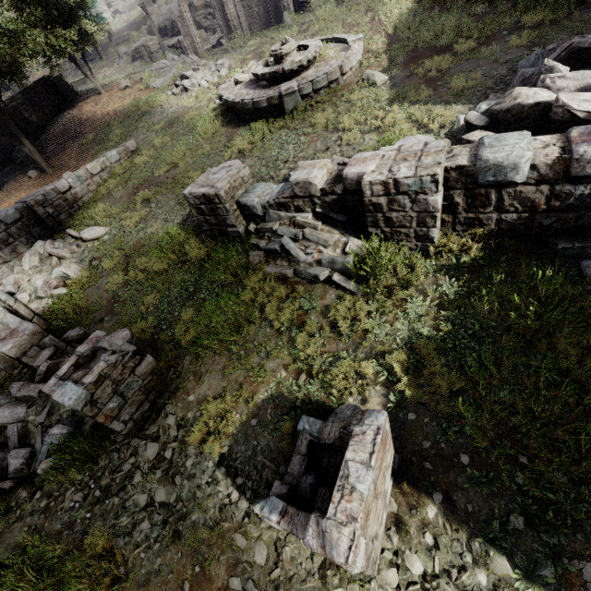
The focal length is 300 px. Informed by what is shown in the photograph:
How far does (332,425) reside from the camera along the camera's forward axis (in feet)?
13.1

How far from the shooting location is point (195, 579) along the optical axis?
4.02 meters

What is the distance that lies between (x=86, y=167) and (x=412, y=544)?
17.2 meters

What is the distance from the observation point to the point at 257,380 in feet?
17.6

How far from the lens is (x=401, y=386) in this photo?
4.61 meters

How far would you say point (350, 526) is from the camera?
2396 mm

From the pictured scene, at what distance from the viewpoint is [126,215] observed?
11148 millimetres

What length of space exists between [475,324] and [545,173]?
2.45 metres

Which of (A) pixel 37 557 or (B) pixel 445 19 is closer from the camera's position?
(A) pixel 37 557

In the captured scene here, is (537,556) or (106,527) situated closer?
(537,556)

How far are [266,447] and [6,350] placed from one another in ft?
21.2

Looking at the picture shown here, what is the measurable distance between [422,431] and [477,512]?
1.02 metres

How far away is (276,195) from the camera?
691 cm

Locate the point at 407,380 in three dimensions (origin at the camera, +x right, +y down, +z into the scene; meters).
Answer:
(1.71, 1.30, 4.50)

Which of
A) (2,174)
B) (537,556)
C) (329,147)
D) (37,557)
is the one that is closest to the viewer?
(537,556)

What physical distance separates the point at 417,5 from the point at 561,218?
13.8 metres

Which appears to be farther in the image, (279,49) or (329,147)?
(279,49)

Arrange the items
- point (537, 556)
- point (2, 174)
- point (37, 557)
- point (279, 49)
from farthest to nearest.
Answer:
point (2, 174)
point (279, 49)
point (37, 557)
point (537, 556)

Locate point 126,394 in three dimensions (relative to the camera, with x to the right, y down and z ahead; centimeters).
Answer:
(-313, 183, 545)

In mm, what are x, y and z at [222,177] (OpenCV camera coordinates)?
(-1825, -2928, 7348)

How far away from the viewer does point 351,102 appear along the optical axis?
33.4 feet

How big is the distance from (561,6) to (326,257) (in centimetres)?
1071

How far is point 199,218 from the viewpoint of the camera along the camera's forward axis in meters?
7.89
